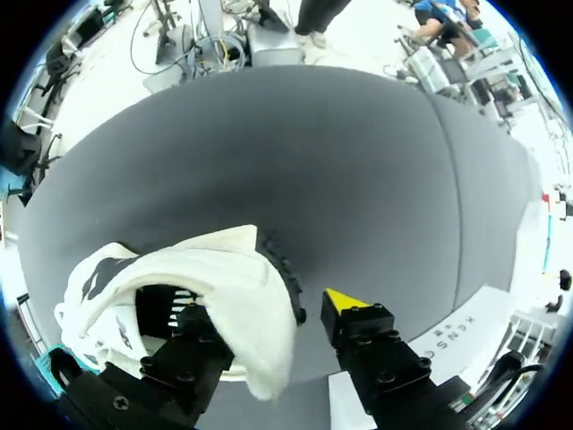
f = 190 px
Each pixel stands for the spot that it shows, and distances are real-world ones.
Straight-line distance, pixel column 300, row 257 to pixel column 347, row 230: 2 inches.
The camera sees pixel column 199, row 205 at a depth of 6 inches.
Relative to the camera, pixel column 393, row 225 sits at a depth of 7 inches.
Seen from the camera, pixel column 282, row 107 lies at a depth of 6 inches.
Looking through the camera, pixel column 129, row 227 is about 6 inches away.
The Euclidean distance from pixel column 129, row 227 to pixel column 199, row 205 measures 3 inches.
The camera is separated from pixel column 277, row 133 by 6 inches.
